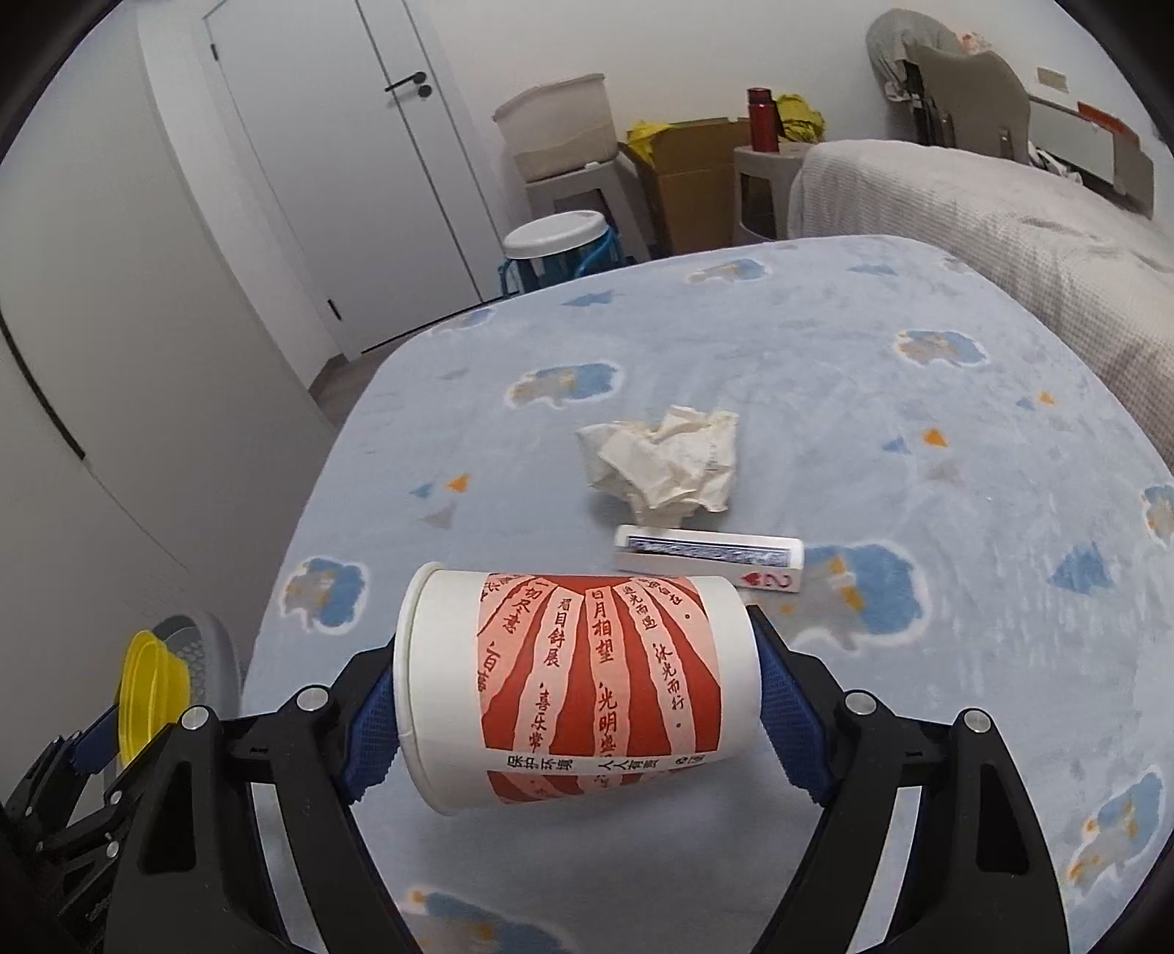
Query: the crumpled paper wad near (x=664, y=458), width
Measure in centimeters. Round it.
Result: 7 centimeters
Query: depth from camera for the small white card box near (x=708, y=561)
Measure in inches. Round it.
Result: 7 inches
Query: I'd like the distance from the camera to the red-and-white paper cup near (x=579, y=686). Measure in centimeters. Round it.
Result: 8 centimeters
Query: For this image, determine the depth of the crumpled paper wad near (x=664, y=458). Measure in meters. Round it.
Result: 0.19 meters
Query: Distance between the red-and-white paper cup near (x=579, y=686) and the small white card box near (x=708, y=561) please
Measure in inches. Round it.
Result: 5 inches
